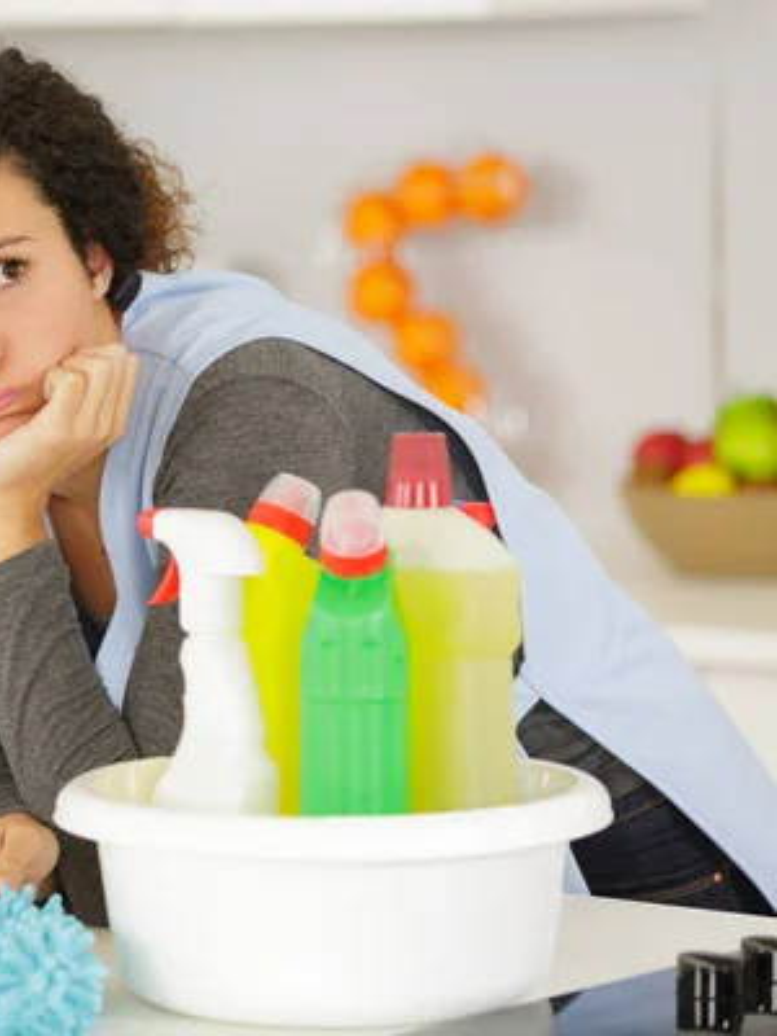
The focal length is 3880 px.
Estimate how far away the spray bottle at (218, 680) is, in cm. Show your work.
Edges: (205, 511), (216, 813)
Physical size ≈ 19.3 cm
Apparent size = √((216 − 205)² + (813 − 511)²) = 302 px
Depth = focal length × physical size / apparent size = 3880 × 19.3 / 302 = 248.0 cm
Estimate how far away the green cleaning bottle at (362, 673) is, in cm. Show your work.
Edges: (356, 491), (354, 815)
Physical size ≈ 20.4 cm
Apparent size = √((356 − 354)² + (815 − 491)²) = 324 px
Depth = focal length × physical size / apparent size = 3880 × 20.4 / 324 = 244.3 cm
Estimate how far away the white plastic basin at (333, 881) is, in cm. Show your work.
Edges: (53, 818), (610, 822)
Physical size ≈ 35.4 cm
Apparent size = √((610 − 53)² + (822 − 818)²) = 557 px
Depth = focal length × physical size / apparent size = 3880 × 35.4 / 557 = 246.6 cm
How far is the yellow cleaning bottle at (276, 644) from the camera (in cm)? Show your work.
Edges: (300, 477), (280, 813)
Physical size ≈ 22.0 cm
Apparent size = √((300 − 280)² + (813 − 477)²) = 337 px
Depth = focal length × physical size / apparent size = 3880 × 22.0 / 337 = 253.3 cm
